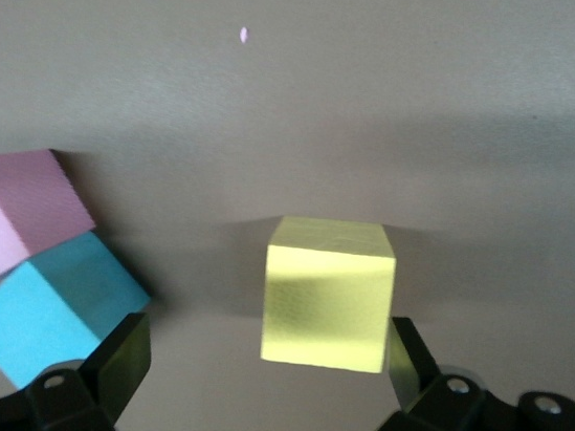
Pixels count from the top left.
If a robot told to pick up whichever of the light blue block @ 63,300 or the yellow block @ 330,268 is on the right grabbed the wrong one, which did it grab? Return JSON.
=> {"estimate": "the light blue block"}
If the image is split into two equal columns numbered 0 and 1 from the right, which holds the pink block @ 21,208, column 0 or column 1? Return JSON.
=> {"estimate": "column 1"}
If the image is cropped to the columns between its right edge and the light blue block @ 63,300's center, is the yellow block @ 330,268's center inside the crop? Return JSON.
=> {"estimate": "yes"}
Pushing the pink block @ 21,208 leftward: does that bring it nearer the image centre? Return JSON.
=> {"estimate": "no"}
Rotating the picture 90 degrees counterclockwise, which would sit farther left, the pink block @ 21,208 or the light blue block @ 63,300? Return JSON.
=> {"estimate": "the pink block"}
